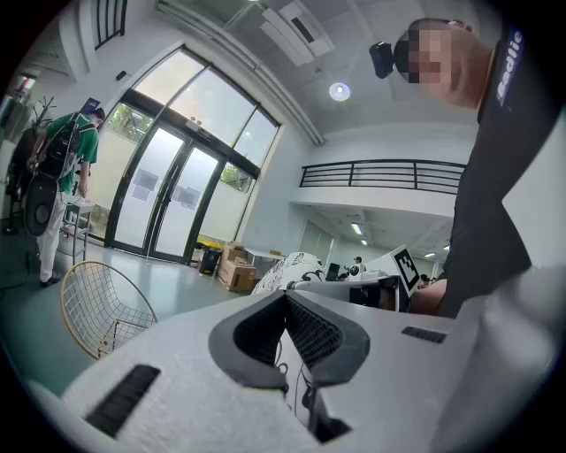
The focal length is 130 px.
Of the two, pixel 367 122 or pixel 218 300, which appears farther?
pixel 367 122

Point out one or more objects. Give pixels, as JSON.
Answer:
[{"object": "chair", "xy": [99, 305]}]

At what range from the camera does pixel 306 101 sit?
287.9 centimetres

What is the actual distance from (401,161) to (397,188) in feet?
2.400

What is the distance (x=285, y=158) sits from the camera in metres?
3.537

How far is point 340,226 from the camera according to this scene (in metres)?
5.559

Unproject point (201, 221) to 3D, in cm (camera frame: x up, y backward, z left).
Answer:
(7.3, -246.9, 165.4)

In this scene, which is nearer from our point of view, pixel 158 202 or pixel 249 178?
pixel 158 202

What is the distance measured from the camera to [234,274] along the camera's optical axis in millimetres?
2131

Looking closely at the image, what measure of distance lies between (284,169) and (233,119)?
182.1cm

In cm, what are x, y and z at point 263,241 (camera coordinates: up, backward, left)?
(-43.2, -339.9, 50.8)

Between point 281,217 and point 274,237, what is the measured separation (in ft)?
1.987

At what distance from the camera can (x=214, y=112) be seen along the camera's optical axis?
7.247 ft

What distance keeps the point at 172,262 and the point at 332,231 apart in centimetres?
619.6

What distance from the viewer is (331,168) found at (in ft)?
11.339

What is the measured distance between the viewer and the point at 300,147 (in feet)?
12.736

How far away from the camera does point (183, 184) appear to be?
2143 mm
